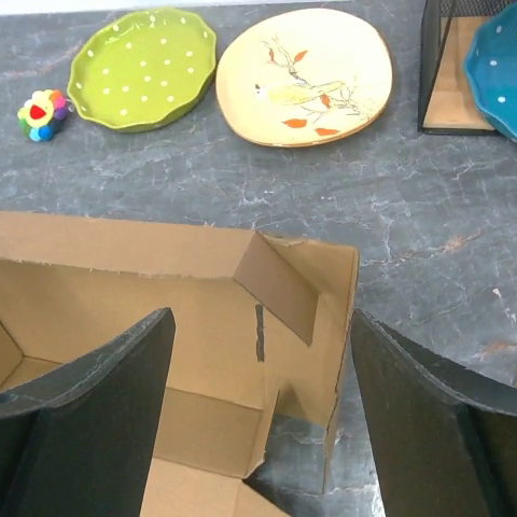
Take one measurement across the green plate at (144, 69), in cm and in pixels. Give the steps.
Physical span ≈ 19.2 cm
Opposite edges: (76, 110), (212, 32)
Span in the image = √((212 − 76)² + (110 − 32)²) = 157 px
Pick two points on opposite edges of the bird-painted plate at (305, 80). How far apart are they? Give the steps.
Physical span ≈ 19.2 cm
Opposite edges: (219, 99), (389, 56)
Span in the image = √((389 − 219)² + (99 − 56)²) = 175 px
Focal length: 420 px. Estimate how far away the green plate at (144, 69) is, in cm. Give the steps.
Depth = focal length × physical span ÷ span in the image = 420 × 19.2 ÷ 157 = 51.4 cm
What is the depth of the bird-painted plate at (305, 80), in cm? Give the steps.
Depth = focal length × physical span ÷ span in the image = 420 × 19.2 ÷ 175 = 46.1 cm
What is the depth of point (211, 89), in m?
0.512
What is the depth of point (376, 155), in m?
0.442
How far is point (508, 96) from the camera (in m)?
0.413
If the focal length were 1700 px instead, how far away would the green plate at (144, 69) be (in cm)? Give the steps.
Depth = focal length × physical span ÷ span in the image = 1700 × 19.2 ÷ 157 = 207.9 cm
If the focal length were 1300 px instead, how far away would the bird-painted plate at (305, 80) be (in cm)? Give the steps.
Depth = focal length × physical span ÷ span in the image = 1300 × 19.2 ÷ 175 = 142.6 cm
